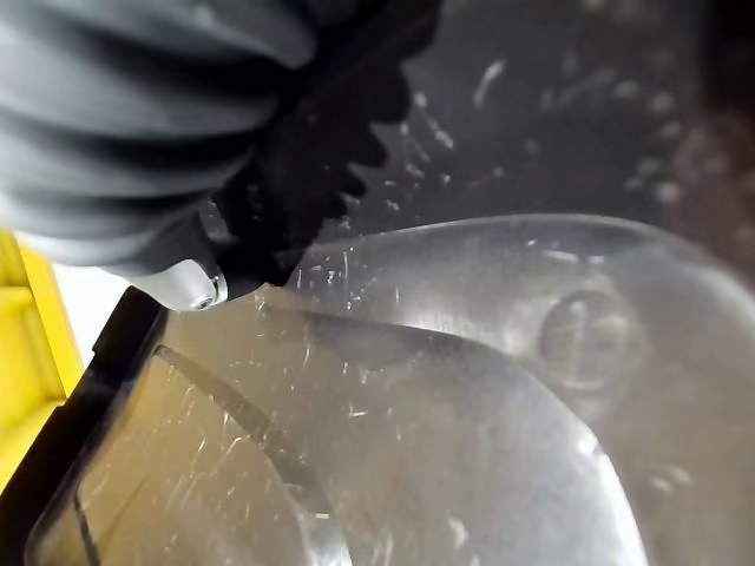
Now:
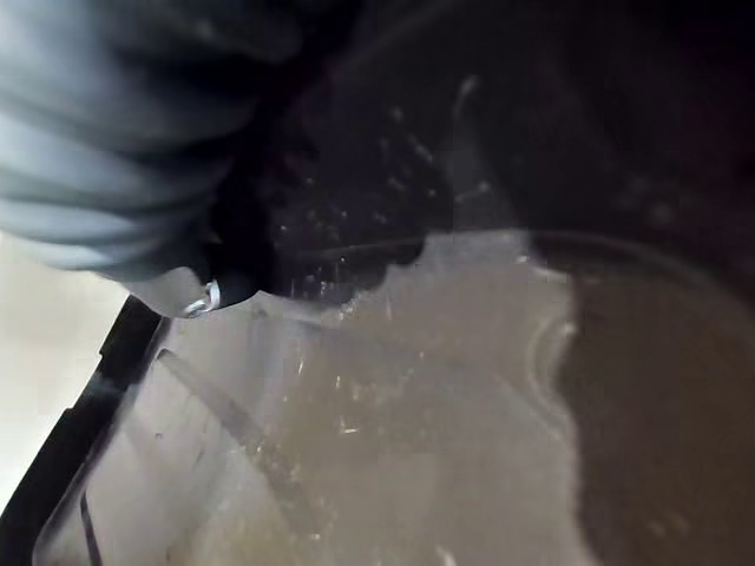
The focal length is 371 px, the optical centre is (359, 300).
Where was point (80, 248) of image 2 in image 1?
on the gripper
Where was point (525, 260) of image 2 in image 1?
moved
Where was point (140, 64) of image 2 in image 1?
on the gripper
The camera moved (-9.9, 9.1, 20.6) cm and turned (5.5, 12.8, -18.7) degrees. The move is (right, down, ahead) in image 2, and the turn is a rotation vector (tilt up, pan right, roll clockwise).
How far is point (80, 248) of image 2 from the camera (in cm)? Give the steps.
Match in image 1: it moves with the camera, so can't triangulate
Depth by eye ≈ 5.9 cm
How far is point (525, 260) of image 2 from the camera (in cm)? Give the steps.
Match in image 1: it moved, so can't triangulate
Depth by eye ≈ 6.1 cm
